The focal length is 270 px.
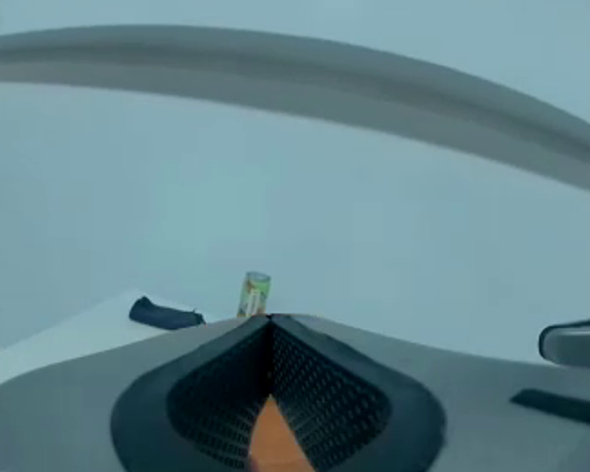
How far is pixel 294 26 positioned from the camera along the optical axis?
21.48 inches

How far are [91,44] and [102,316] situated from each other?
88.5 centimetres

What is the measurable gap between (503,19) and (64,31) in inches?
54.11

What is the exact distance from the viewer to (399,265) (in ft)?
2.56

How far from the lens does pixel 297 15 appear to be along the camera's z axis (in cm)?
54.2

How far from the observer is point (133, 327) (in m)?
0.51

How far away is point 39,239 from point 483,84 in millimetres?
1511

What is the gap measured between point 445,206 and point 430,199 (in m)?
0.05

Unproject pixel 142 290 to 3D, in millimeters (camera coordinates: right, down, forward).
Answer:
(-469, 186, 796)

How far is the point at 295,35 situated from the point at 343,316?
2.492 feet

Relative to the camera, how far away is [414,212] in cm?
76.1

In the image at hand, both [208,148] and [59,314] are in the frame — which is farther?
[59,314]

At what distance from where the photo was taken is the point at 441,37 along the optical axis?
550mm

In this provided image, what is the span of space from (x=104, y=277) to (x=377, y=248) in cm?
85.6

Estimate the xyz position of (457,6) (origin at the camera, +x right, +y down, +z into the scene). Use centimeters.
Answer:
(46.9, -59.7, 53.7)

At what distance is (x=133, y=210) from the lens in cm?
76.4

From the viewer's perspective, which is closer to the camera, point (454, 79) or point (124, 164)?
point (454, 79)

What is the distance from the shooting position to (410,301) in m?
0.79

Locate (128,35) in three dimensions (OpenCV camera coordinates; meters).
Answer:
(-0.500, -0.588, 0.596)

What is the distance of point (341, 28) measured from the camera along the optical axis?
54.7 cm

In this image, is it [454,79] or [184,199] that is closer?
[454,79]
